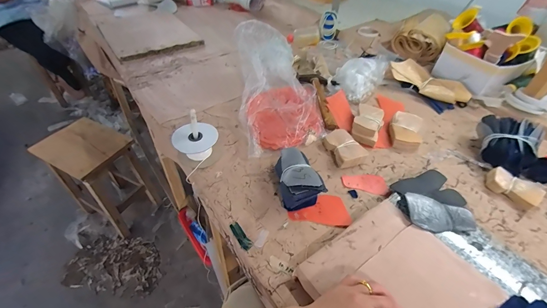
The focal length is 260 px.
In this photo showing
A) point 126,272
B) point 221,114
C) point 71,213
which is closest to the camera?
point 221,114

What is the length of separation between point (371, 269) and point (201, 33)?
0.984 metres

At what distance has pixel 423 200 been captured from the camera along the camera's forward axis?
0.463 metres

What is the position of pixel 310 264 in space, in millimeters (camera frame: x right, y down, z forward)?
(56, 167, 398)

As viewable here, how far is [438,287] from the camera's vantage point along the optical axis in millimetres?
379

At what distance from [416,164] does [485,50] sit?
16.06 inches

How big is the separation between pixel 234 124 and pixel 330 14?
2.028 feet

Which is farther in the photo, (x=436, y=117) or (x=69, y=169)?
(x=69, y=169)

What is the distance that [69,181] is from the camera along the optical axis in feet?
3.570

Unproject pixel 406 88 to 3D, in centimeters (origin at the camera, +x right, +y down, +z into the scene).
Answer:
(39.3, -19.3, 78.0)

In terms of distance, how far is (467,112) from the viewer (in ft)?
2.340

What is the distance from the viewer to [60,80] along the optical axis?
1.760 meters

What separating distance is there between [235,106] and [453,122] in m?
0.575

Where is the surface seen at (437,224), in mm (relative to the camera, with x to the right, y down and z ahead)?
(275, 118, 444)

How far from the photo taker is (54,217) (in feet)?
4.223

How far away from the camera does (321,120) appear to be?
648 millimetres

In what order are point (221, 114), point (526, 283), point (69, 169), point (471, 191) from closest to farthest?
point (526, 283)
point (471, 191)
point (221, 114)
point (69, 169)

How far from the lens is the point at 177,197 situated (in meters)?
1.021

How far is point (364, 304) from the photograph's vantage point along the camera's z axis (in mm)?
311

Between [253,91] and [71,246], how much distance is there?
1098mm

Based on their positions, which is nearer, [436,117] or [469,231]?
[469,231]

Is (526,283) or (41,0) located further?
(41,0)

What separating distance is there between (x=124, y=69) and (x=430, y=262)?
3.078ft
